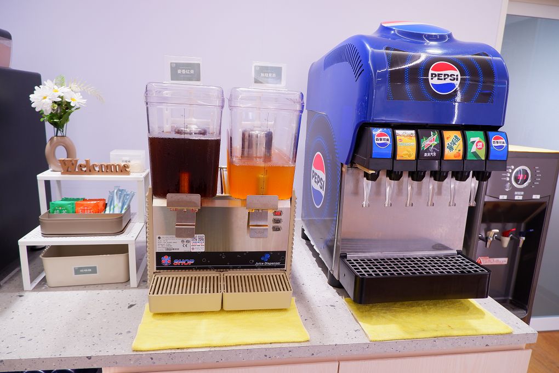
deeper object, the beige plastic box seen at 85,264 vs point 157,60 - Point 157,60.
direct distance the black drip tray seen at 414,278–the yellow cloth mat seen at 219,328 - 0.5 metres.
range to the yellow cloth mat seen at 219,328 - 1.2 metres.
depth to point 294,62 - 1.9 metres.
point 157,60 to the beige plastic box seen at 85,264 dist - 0.8 metres.
